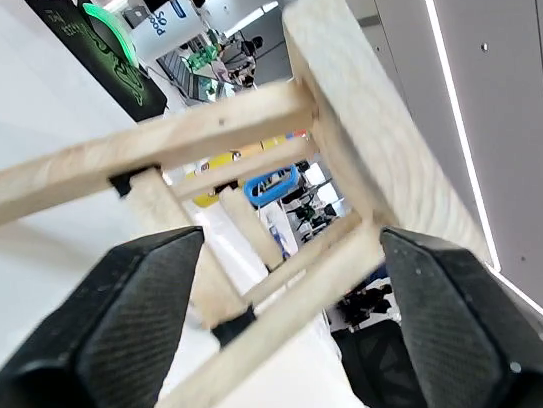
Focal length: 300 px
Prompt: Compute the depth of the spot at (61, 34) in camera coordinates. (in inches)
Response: 17.6 inches

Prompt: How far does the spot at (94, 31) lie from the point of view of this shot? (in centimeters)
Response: 56.8 centimeters

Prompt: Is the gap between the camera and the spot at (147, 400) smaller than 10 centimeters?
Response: yes

